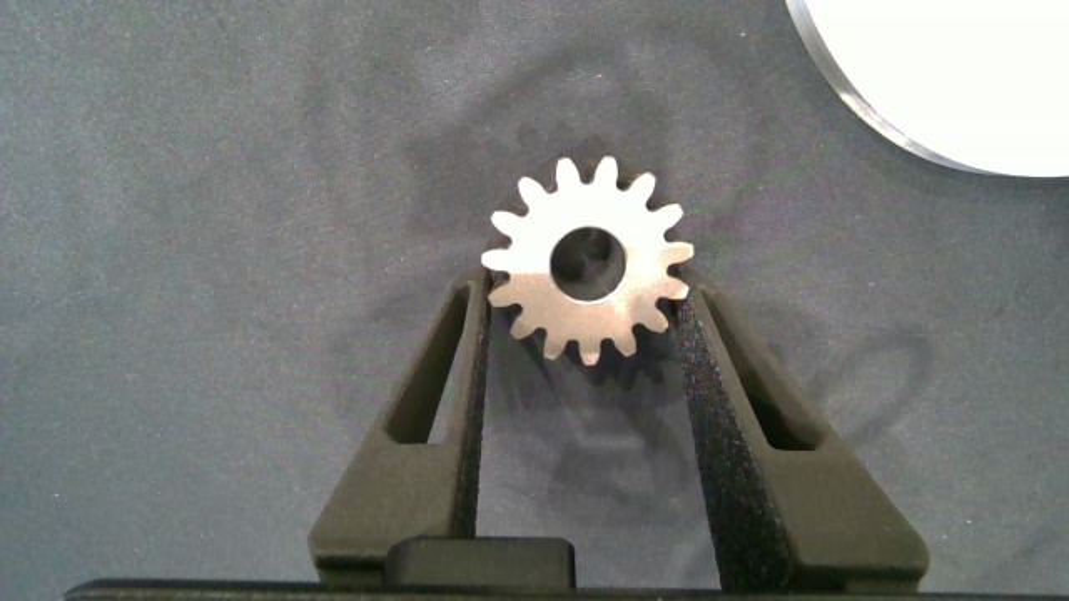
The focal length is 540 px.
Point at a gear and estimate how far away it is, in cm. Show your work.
Location: (588, 207)
Edges: (561, 159), (608, 338)
Span in the image = sqrt((608 - 561)**2 + (338 - 159)**2) = 185 px
True span ~ 4.0 cm
Distance = focal length * true span / span in the image = 540 * 4.0 / 185 = 11.7 cm
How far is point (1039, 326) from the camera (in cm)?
14.1
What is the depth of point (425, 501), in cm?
6.9
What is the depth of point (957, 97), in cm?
12.0
